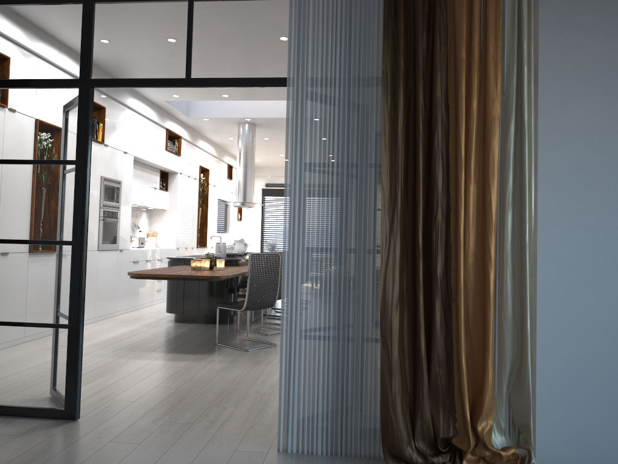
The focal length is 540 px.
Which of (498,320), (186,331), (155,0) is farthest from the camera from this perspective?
(186,331)

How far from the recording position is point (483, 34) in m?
2.90

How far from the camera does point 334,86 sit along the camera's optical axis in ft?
9.88

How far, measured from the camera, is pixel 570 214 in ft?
9.41

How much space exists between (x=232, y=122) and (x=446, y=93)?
7585mm

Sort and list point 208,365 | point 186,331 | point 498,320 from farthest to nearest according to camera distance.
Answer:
point 186,331, point 208,365, point 498,320

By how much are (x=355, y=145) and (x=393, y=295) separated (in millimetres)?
842

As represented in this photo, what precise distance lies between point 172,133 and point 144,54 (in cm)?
659

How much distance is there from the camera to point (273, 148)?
12.8 meters

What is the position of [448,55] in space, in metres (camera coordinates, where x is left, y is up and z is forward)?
(-0.76, 0.88, 2.91)

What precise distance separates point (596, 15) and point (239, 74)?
6.71 ft

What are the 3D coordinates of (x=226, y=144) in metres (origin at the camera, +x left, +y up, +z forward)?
(1.92, 1.71, 12.47)

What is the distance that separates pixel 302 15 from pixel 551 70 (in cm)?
141

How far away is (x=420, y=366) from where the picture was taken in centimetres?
273

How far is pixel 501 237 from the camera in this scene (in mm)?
2831

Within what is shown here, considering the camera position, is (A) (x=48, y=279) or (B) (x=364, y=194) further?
(A) (x=48, y=279)

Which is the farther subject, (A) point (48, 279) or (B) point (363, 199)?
(A) point (48, 279)

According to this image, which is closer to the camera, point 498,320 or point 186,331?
point 498,320

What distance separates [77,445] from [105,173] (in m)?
5.02

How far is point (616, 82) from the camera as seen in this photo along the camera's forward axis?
2.88m

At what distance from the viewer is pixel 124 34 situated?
3.42 m

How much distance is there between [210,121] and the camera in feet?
33.0

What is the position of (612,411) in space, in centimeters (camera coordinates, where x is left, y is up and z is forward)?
(-159, -101, 280)
